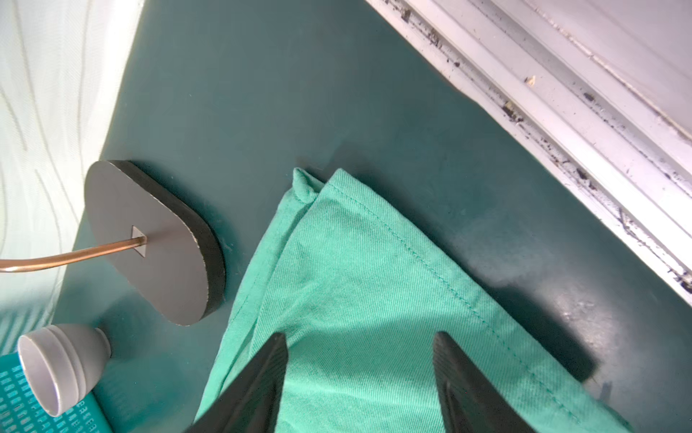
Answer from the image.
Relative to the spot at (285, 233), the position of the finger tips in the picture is lower.
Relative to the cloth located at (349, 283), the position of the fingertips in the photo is lower.
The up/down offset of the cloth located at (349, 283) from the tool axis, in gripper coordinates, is 3.9 centimeters down.
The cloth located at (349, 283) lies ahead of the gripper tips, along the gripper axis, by 8.0 centimeters.
